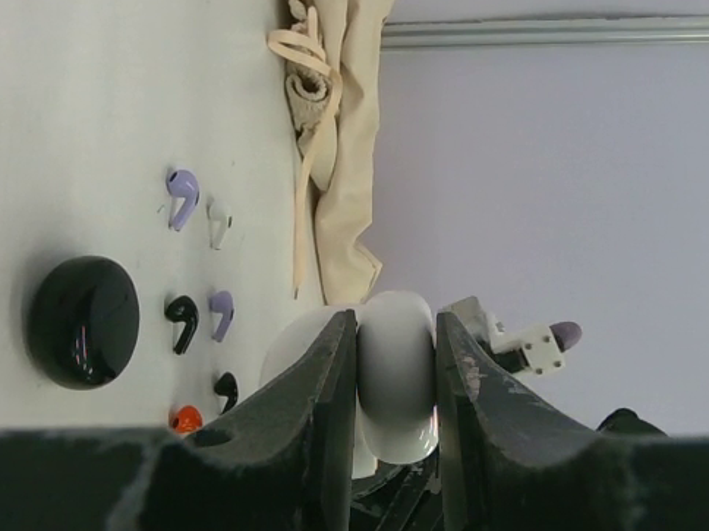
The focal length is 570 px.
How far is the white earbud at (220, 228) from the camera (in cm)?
38.0
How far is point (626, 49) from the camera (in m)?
0.875
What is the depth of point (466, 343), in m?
0.118
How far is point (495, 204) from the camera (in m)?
0.858
